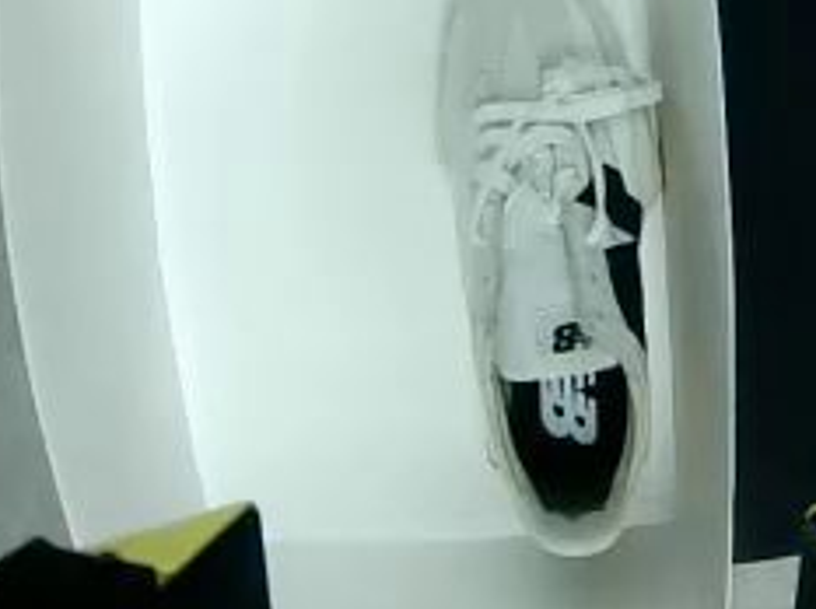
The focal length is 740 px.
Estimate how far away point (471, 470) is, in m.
0.421
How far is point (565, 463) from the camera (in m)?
0.374
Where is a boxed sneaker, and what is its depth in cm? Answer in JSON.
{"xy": [562, 260], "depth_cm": 31.9}
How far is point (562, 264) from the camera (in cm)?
31.8
